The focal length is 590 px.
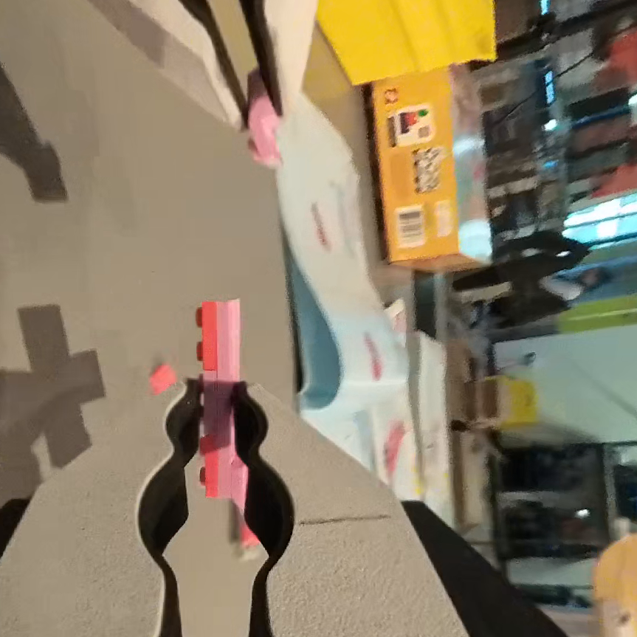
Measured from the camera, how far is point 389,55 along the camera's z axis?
494 mm

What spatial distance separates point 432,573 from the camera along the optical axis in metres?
0.080

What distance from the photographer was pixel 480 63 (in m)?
1.288

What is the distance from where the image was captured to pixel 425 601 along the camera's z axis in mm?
75

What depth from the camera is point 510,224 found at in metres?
4.565
